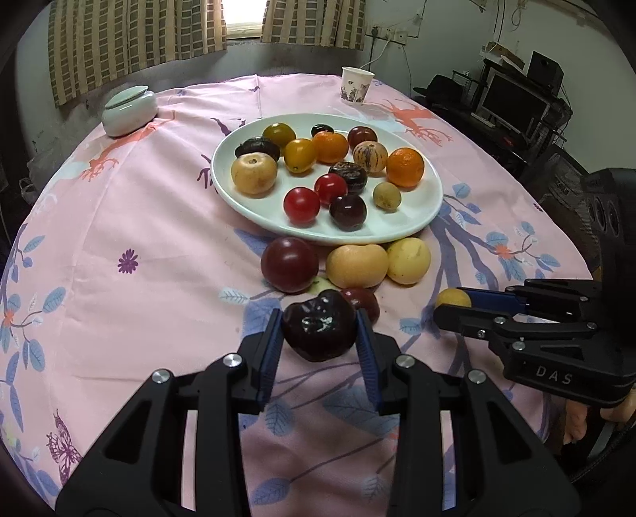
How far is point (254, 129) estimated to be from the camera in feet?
0.937

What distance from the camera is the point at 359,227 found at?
22.0 cm

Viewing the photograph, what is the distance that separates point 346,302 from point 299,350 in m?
0.033

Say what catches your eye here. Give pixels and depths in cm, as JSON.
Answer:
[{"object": "big dark red plum", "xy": [289, 263], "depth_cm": 15.9}, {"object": "paper cup", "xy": [356, 84], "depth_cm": 42.9}, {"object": "pale lidded jar", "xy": [129, 110], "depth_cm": 32.2}, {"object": "pink tablecloth", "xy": [119, 222], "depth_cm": 20.4}, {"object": "yellow fruit", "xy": [408, 261], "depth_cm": 17.5}, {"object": "tan pear-like fruit", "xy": [356, 265], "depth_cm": 16.4}]

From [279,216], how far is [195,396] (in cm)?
17.5

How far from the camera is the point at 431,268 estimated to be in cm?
20.9

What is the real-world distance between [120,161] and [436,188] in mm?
463

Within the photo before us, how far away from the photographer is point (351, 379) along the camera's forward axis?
0.466 feet

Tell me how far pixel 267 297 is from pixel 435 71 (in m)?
1.620

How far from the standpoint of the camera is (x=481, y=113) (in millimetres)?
1136

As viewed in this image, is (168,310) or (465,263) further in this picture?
(465,263)

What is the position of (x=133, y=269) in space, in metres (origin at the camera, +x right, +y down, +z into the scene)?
(-0.166, 0.016, 0.174)

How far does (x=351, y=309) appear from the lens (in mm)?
116

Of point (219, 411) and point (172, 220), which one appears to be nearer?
point (219, 411)

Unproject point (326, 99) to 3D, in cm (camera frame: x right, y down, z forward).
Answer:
(1.9, -34.5, 47.6)

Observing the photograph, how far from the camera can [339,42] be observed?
774mm

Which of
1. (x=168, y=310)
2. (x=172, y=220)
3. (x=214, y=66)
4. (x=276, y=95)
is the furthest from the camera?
(x=214, y=66)

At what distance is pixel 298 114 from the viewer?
321 mm
